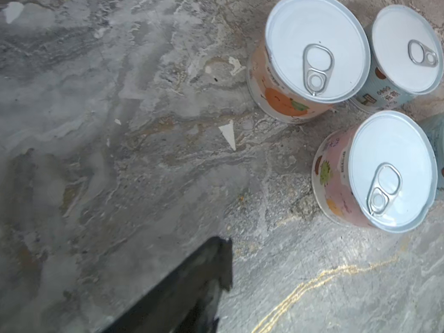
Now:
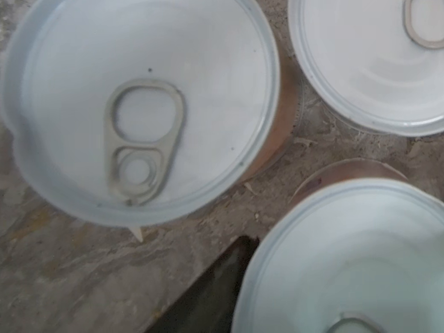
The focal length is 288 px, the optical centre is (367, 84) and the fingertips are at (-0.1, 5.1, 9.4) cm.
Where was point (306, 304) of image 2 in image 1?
[369, 154]
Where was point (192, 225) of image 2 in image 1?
[267, 145]
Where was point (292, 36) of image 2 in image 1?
[373, 44]
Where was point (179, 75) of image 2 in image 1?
[331, 47]
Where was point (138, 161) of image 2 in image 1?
[316, 77]
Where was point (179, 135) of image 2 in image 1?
[331, 71]
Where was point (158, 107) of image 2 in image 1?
[323, 57]
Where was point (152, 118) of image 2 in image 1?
[320, 61]
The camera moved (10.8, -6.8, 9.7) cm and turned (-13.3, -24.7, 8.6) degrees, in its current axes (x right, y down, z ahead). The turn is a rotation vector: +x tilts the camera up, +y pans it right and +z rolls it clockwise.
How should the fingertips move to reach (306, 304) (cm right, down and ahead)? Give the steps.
Same point in image 1: (369, 154)
Lens distortion: small
Without the rotation = (369, 154) rotated by (13.3, 24.7, -8.6) degrees = (506, 78)
Disparity in y = 78 − 304 = -226 px
Pixels from centre = 78 − 84 = -6 px
Depth = (focal length × move down − pixels from centre × move ahead) ÷ disparity = (288 × (-6.8) − (-6) × 9.7) ÷ (-226) = (-1958.4 − (-58.2)) ÷ (-226) = -1900.2 ÷ (-226) = 8.4 cm
Right of the camera ≈ -1.8 cm
Down from the camera ≈ 6.0 cm
From the fingertips = (right, down, depth) − fingertips = (-1.8, 6.0, 8.4) − (-0.1, 5.1, 9.4) = (-1.7, 0.9, -1.0) cm
Between the fingers? yes
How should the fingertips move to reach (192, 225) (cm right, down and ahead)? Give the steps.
Same point in image 1: (267, 145)
Lens distortion: small
Without the rotation = (267, 145) rotated by (13.3, 24.7, -8.6) degrees = (400, 79)
Disparity in x = 400 − 192 = 208 px
Pixels from centre = 400 − 367 = 33 px
Depth = (focal length × move right − pixels from centre × move ahead) ÷ disparity = (288 × 10.8 − 33 × 9.7) ÷ 208 = (3110.4 − 320.1) ÷ 208 = 2790.3 ÷ 208 = 13.4 cm
Right of the camera ≈ -8.2 cm
Down from the camera ≈ 6.1 cm
From the fingertips = (right, down, depth) − fingertips = (-8.2, 6.1, 13.4) − (-0.1, 5.1, 9.4) = (-8.1, 1.0, 4.0) cm
Between the fingers? no
